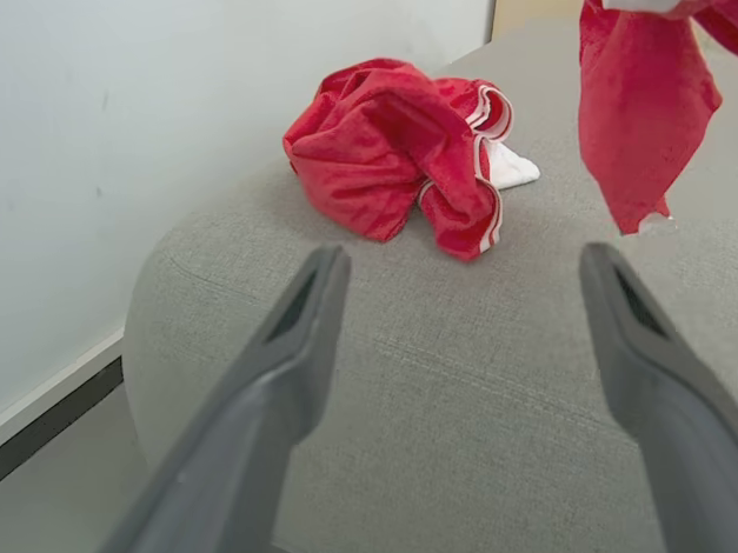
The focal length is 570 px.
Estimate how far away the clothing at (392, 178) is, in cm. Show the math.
Actual size ~ 12.6 cm
Opposite edges: (378, 240), (418, 69)
Size in pixels = sqrt((418 - 378)**2 + (240 - 69)**2) = 176 px
Distance from the camera = focal length * actual size / size in pixels = 570 * 12.6 / 176 = 40.8 cm
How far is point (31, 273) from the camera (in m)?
0.57
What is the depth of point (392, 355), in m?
0.37
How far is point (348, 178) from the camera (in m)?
0.40
